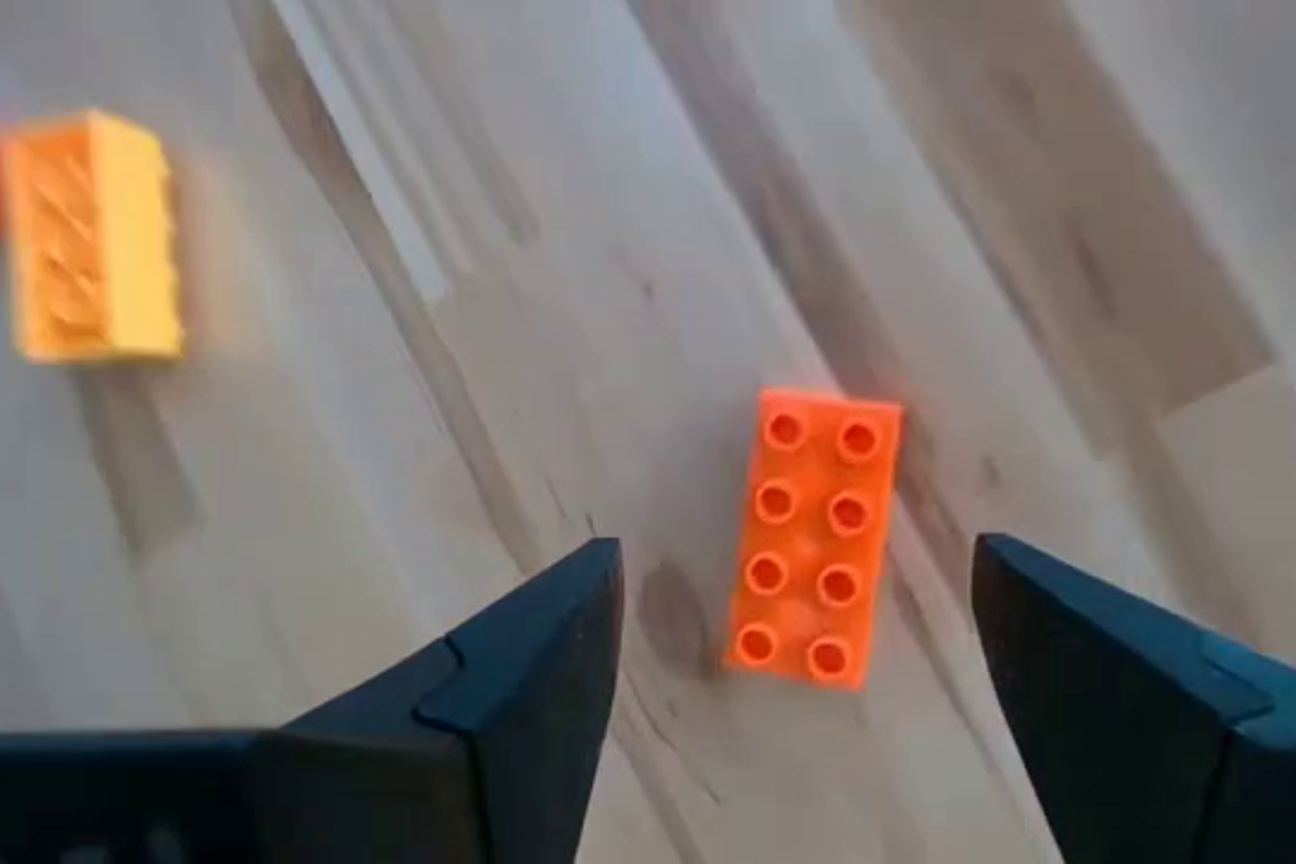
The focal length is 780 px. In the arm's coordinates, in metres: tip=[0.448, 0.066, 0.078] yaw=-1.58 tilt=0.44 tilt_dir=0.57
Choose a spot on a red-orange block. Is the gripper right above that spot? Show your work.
Red-orange block: at (814, 541)
Spot straight below the gripper: (853, 521)
Gap right in the picture ~ -0.009 m
Gap up in the picture ~ -0.004 m
Picture right, in the arm's axes = (cos(yaw), sin(yaw)) = (cos(-1.58), sin(-1.58)) = (-0.009, -1.000)
Picture up, in the arm's axes = (-sin(yaw), cos(yaw)) = (1.000, -0.009)
Move = gap right * picture right + gap up * picture up = -0.009 * (-0.009, -1.000) + (-0.004) * (1.000, -0.009) = (-0.004, 0.009) m
Target = tip + move = (0.448, 0.066) + (-0.004, 0.009) = (0.444, 0.075) m
Distance to move = sqrt((-0.004)**2 + 0.009**2) = 0.010 m
Lined up (within 0.02 m)? 0.010 < 0.02, so yes
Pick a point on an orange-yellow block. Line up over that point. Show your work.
Orange-yellow block: at (94, 238)
Spot straight below the gripper: (853, 521)
Gap right in the picture ~ -0.208 m
Gap up in the picture ~ 0.073 m
Picture right, in the arm's axes = (cos(yaw), sin(yaw)) = (cos(-1.58), sin(-1.58)) = (-0.009, -1.000)
Picture up, in the arm's axes = (-sin(yaw), cos(yaw)) = (1.000, -0.009)
Move = gap right * picture right + gap up * picture up = -0.208 * (-0.009, -1.000) + 0.073 * (1.000, -0.009) = (0.075, 0.207) m
Target = tip + move = (0.448, 0.066) + (0.075, 0.207) = (0.523, 0.273) m
Distance to move = sqrt(0.075**2 + 0.207**2) = 0.220 m
Lined up before the move (within 0.02 m)? 0.220 >= 0.02, so no
